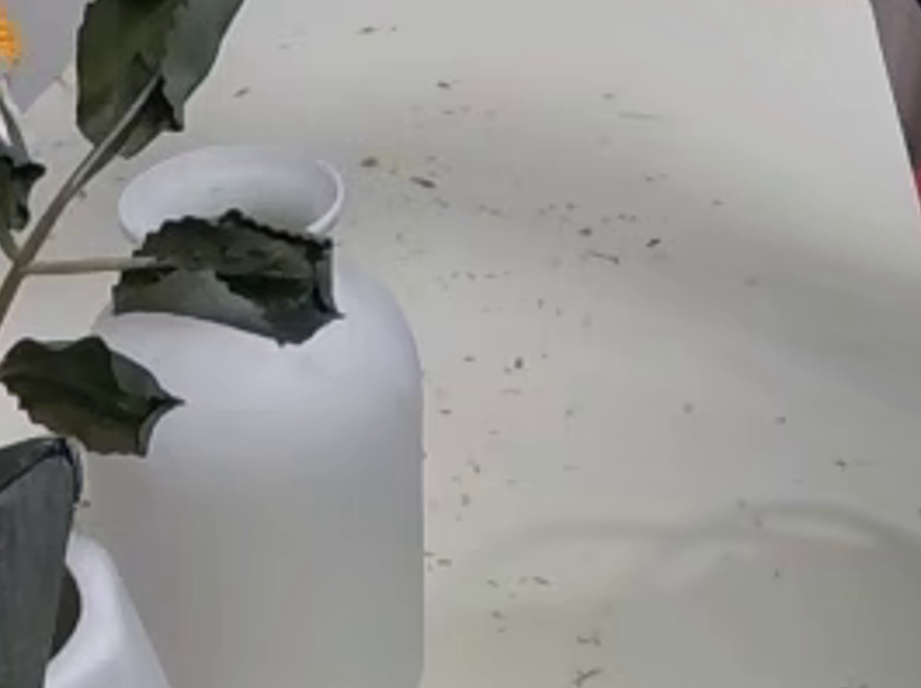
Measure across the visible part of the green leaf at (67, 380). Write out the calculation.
Actual size ≈ 1.9 cm
Endpoints: (15, 347), (149, 432)
Apparent size = √((149 − 15)² + (432 − 347)²) = 159 px
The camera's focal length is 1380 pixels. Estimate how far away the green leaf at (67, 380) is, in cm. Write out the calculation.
Distance from the camera = focal length × actual size ÷ apparent size = 1380 × 1.9 ÷ 159 = 16.5 cm
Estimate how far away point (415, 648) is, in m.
0.339
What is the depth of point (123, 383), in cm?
15.9
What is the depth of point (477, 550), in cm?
39.2
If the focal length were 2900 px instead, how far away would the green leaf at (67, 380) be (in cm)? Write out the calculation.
Distance from the camera = focal length × actual size ÷ apparent size = 2900 × 1.9 ÷ 159 = 34.7 cm
